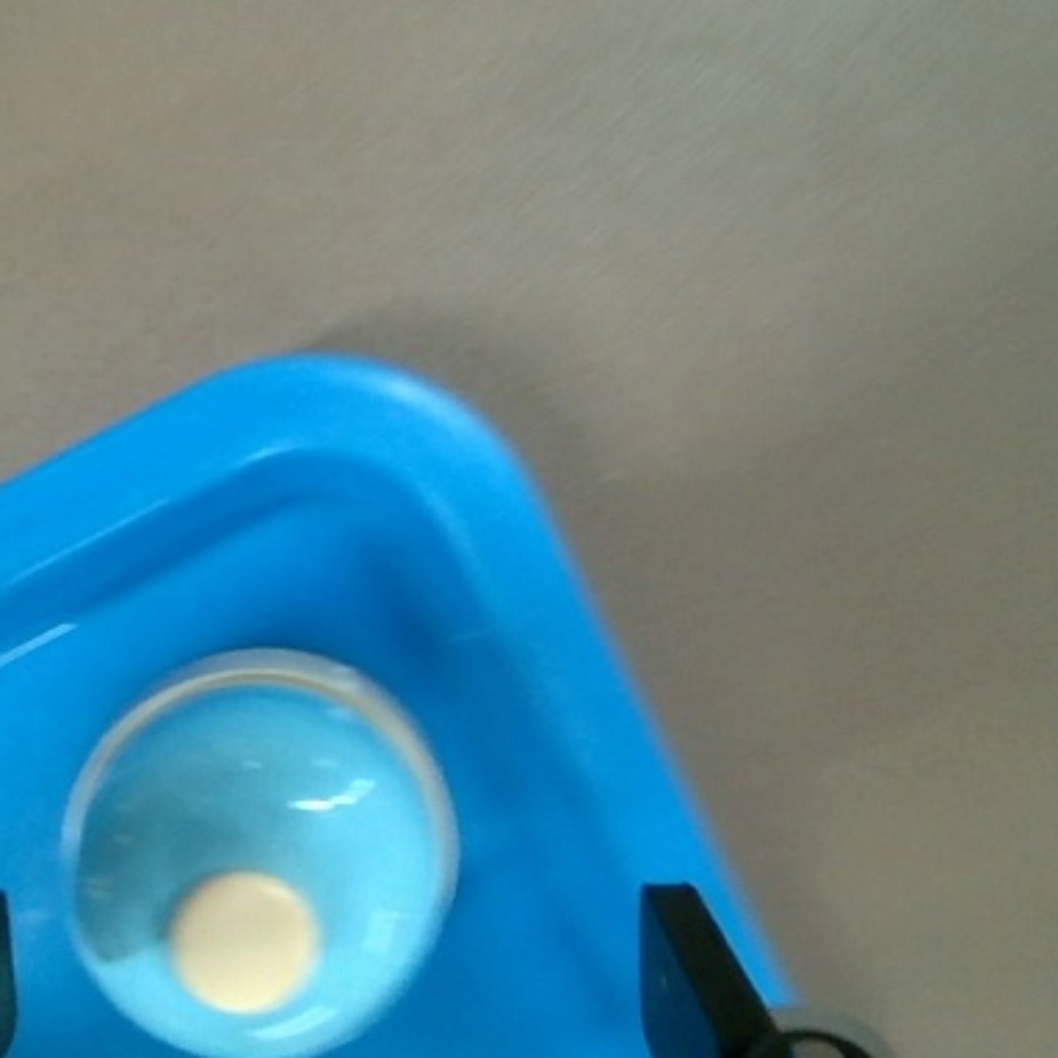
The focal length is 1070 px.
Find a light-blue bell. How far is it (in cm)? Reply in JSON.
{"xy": [261, 852], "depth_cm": 15.3}
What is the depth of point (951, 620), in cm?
19.8
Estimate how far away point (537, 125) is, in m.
0.184
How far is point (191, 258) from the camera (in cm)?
18.4
